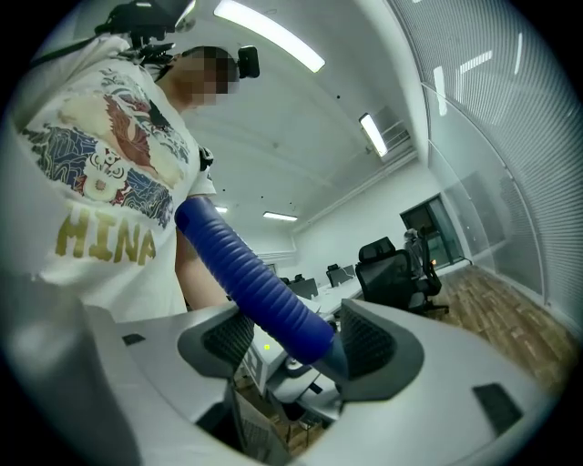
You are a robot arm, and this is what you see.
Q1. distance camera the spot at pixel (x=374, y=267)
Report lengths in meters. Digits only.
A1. 1.172

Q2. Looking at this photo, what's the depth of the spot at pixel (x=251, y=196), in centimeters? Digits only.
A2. 373.4

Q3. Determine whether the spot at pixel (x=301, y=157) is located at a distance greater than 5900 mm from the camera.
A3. No.

